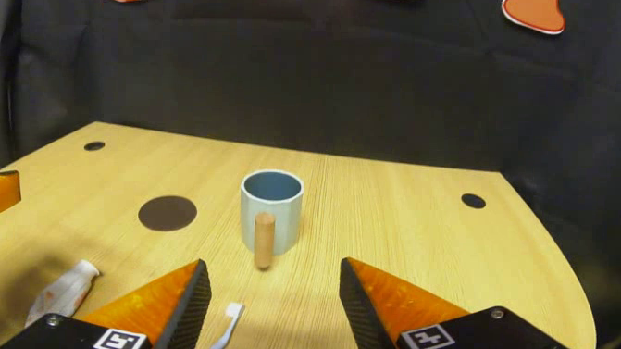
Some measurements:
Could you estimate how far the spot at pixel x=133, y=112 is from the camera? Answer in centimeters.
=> 67.0 cm
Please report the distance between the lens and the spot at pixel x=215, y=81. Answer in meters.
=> 0.577 m
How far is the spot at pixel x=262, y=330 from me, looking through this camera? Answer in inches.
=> 10.7 in
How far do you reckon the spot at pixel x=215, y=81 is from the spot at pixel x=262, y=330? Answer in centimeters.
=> 53.8 cm
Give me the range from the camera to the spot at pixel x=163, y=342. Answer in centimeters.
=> 7.3 cm
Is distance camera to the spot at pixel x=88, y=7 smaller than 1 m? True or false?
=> True
